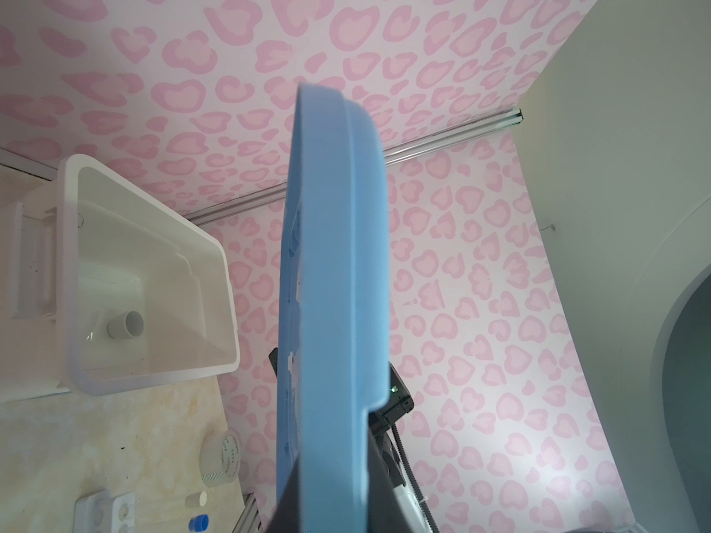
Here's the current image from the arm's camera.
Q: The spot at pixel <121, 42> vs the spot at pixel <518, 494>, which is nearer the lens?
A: Pretty sure it's the spot at pixel <121, 42>.
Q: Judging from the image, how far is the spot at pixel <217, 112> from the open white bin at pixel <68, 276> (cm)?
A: My estimate is 33 cm.
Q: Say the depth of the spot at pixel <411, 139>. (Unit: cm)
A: I'd estimate 81 cm.
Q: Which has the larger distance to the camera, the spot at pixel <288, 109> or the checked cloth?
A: I can't find the checked cloth in this picture.
